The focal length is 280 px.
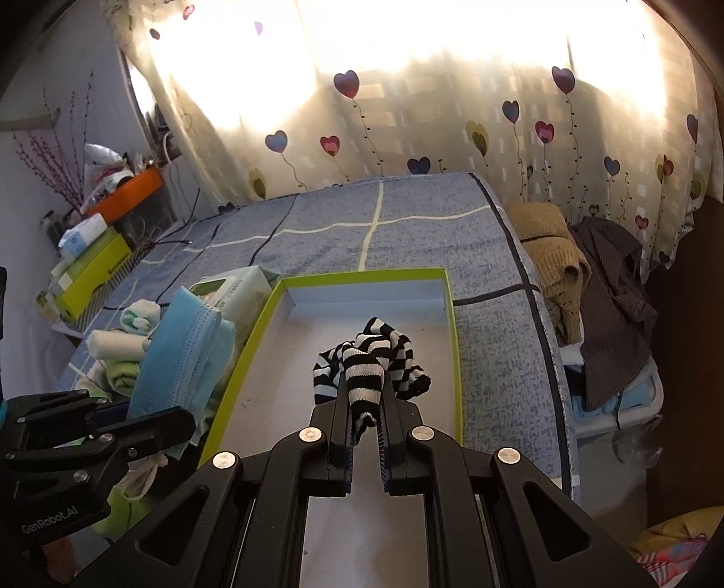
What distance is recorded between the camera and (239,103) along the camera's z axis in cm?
43.8

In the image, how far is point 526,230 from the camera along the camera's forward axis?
39.2cm

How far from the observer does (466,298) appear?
229 millimetres

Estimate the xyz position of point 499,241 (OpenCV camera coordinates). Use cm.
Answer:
(14.5, -6.9, 26.0)

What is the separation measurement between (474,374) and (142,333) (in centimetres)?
38.5

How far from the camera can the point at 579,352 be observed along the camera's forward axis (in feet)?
1.28

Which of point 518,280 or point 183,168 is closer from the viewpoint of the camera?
point 518,280

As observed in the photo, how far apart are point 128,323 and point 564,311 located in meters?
0.60

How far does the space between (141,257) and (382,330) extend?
0.77m

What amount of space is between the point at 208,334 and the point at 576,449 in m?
0.22

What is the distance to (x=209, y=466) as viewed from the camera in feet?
0.20

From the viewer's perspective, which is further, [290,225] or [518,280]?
[290,225]

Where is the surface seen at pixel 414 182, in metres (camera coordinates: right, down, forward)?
(0.093, -0.215, 0.440)

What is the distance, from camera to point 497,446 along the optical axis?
0.454 ft

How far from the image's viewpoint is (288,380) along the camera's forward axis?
8.39 inches

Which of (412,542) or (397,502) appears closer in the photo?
(412,542)

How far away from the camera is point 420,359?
0.20m

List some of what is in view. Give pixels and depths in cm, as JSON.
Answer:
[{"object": "green-edged box", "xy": [456, 362], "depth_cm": 16.0}, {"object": "striped sock", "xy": [376, 362], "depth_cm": 10.5}]
